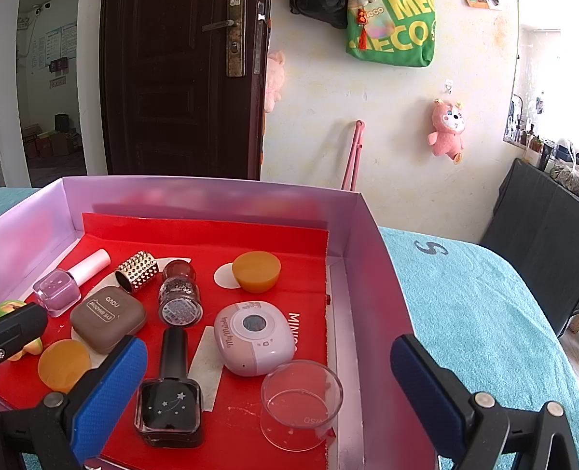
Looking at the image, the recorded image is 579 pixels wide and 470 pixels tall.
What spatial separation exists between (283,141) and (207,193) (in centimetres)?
96.6

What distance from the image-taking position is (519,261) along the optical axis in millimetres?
937

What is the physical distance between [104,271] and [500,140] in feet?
4.690

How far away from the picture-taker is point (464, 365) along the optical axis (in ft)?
0.566

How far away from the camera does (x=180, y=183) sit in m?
0.246

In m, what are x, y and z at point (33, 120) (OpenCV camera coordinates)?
(-3.791, -1.837, 2.956)

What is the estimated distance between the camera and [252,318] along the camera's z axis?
0.167m

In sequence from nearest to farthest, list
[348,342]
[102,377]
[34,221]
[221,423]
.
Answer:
[102,377] → [221,423] → [348,342] → [34,221]

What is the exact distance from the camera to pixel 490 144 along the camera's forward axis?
103.1 centimetres

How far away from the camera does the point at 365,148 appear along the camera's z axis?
3.679 ft

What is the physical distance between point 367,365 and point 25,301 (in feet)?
0.894

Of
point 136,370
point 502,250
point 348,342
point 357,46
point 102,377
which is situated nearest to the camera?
point 102,377

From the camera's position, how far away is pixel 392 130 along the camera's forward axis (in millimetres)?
1070

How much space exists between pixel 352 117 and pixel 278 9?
0.515 m

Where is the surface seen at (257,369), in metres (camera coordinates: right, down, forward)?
(-0.016, 0.073, 0.148)

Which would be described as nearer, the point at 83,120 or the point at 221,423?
the point at 221,423

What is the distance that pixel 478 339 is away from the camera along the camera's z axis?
19.4 cm

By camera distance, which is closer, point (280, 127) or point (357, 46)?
point (357, 46)

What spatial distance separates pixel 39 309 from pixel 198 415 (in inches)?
3.75

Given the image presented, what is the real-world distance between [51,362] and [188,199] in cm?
17.6

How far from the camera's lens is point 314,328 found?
7.67 inches

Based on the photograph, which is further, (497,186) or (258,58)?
(497,186)

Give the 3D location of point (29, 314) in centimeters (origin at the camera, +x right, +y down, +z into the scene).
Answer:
(-12.2, 3.6, 9.6)
